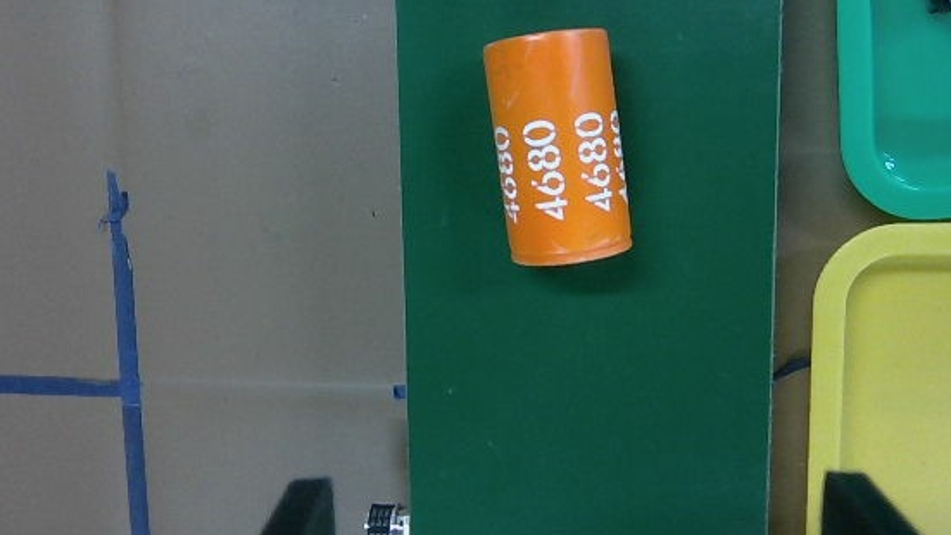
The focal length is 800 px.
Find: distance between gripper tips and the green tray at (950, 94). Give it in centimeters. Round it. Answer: Estimated at 30 centimeters.
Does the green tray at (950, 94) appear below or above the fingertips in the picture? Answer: The green tray at (950, 94) appears above the fingertips in the picture.
